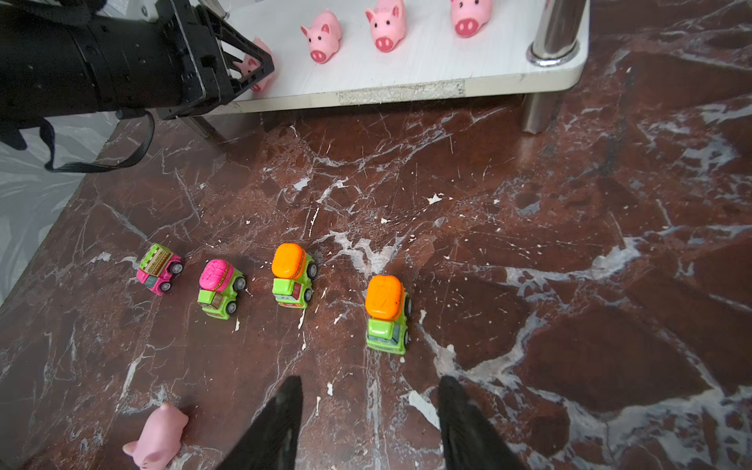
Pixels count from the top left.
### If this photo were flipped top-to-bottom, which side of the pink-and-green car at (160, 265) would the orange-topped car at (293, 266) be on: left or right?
Right

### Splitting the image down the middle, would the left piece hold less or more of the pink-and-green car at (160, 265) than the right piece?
More

